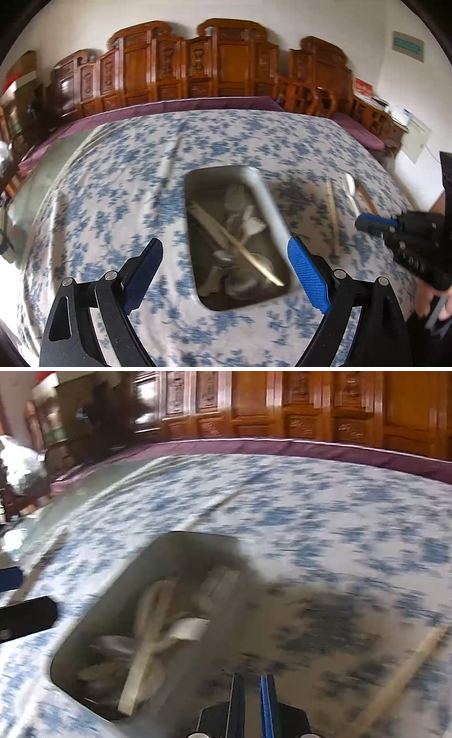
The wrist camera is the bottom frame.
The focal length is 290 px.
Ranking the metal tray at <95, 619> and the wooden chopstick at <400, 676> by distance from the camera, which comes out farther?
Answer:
The metal tray
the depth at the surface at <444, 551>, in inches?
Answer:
12.3 in
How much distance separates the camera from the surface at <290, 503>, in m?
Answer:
0.462 m
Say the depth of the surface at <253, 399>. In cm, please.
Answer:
127.3 cm
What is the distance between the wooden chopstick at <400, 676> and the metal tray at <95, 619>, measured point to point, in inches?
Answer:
11.0 in
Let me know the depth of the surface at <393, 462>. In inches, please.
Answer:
34.4 in
